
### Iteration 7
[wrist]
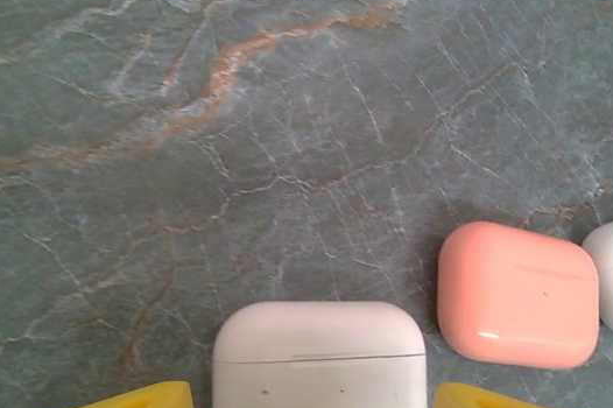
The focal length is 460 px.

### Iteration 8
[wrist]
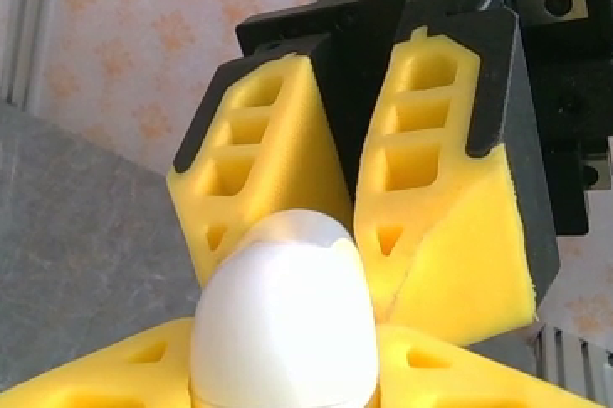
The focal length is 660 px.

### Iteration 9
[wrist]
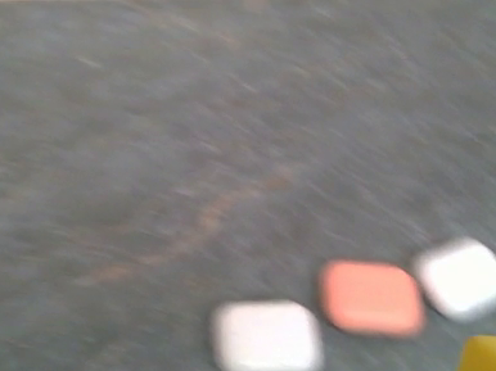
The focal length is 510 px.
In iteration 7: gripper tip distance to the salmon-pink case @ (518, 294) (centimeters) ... 8.2
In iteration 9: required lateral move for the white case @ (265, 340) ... right
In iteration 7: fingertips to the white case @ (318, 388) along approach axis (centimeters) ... 1.6
